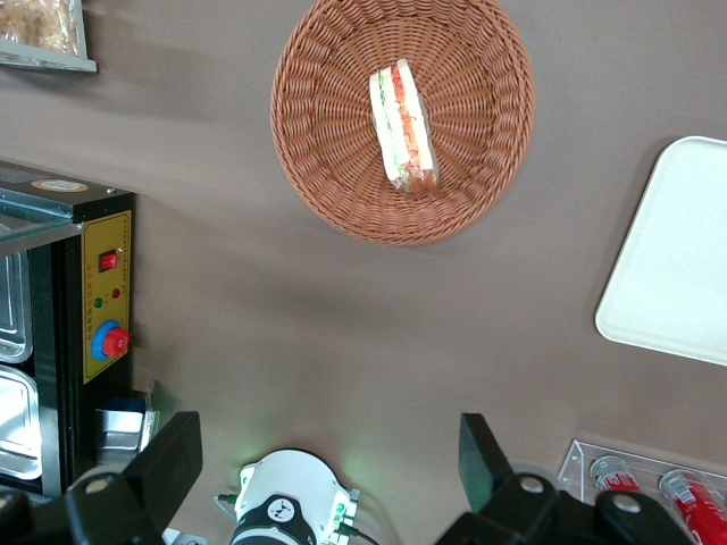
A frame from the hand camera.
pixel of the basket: (331, 172)
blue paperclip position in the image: no blue paperclip in view
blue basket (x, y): no blue basket in view
